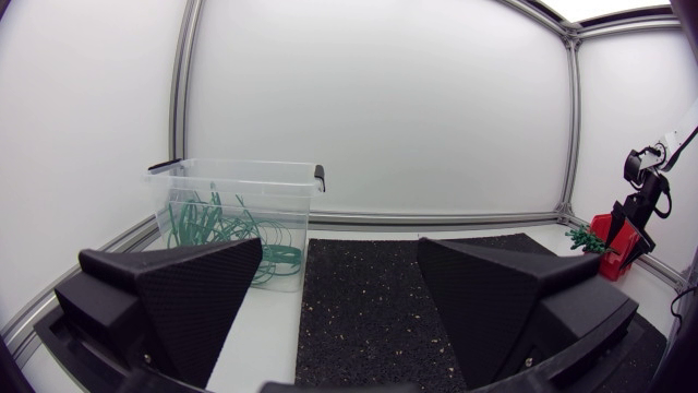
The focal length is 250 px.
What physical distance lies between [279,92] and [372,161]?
292 mm

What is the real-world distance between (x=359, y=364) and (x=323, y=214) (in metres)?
0.426

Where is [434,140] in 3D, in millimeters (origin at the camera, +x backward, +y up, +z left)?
(-625, 101, -258)

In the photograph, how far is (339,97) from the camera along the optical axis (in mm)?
590

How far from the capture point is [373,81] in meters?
0.586

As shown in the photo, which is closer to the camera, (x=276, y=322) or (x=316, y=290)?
(x=276, y=322)

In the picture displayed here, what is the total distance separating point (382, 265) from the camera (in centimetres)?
42.1

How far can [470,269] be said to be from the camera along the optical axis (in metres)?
0.067

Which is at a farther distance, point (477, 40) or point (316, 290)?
point (477, 40)

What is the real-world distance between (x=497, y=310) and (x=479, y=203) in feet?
2.417

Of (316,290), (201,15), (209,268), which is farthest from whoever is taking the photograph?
(201,15)

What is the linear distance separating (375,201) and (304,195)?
0.379 metres

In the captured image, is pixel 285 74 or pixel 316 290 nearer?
pixel 316 290

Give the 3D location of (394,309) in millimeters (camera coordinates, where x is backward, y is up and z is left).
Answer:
(-303, -182, -77)

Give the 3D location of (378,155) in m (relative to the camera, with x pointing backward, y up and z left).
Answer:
(-0.625, 0.057, -0.103)

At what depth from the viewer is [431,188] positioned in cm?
65.2

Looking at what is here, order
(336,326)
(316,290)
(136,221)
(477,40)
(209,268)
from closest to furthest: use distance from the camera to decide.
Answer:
1. (209,268)
2. (336,326)
3. (316,290)
4. (136,221)
5. (477,40)

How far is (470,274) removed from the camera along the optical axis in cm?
6.6

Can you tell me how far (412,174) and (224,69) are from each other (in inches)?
22.61

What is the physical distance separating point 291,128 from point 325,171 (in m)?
0.139

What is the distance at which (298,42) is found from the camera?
21.78 inches

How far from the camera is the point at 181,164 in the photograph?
41.4 cm

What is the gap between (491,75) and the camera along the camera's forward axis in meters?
0.596
